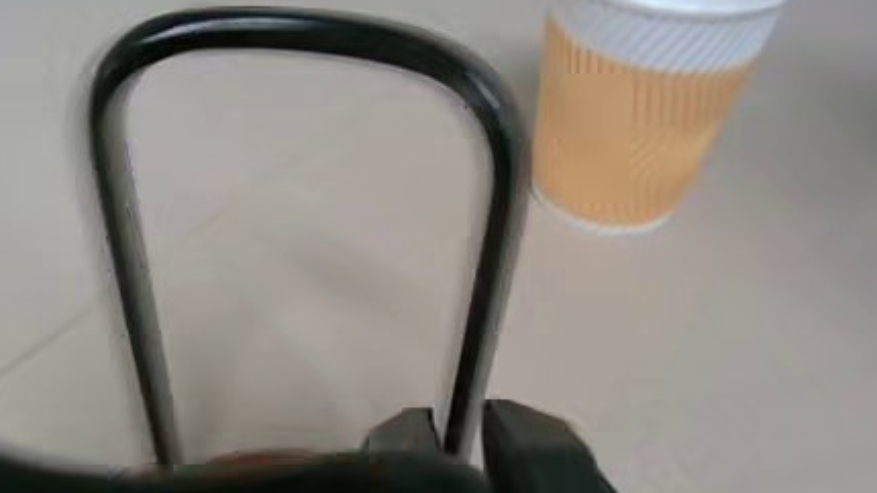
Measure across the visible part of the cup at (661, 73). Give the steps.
True size ~ 6.1 cm
Edges: (543, 62), (744, 81)
Size in the image = sqrt((744 - 543)**2 + (81 - 62)**2) = 202 px
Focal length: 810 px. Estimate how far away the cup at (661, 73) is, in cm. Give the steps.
Distance = focal length * true size / size in the image = 810 * 6.1 / 202 = 24.5 cm
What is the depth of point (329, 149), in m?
0.32
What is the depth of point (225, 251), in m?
0.28
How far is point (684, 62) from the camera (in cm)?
23.1
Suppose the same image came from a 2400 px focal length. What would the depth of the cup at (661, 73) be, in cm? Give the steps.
Distance = focal length * true size / size in the image = 2400 * 6.1 / 202 = 72.5 cm
